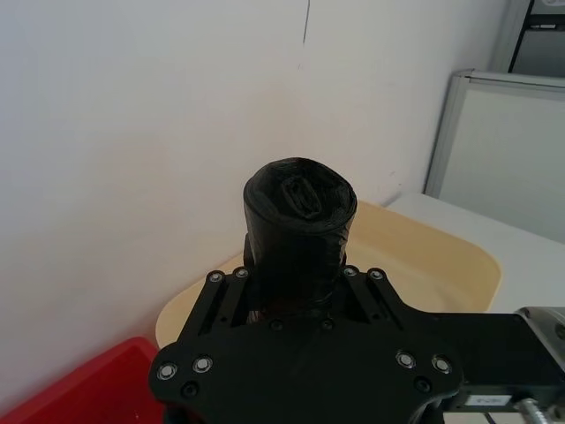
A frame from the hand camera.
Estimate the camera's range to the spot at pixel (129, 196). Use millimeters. 292 mm from the camera.
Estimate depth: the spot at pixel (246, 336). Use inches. Close to 4.8 in.
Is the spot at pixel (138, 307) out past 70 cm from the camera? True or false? False
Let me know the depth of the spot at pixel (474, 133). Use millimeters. 757 mm from the camera.
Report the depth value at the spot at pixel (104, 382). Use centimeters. Approximately 30.3 cm.
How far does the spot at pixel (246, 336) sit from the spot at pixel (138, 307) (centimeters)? Around 25.6 cm.
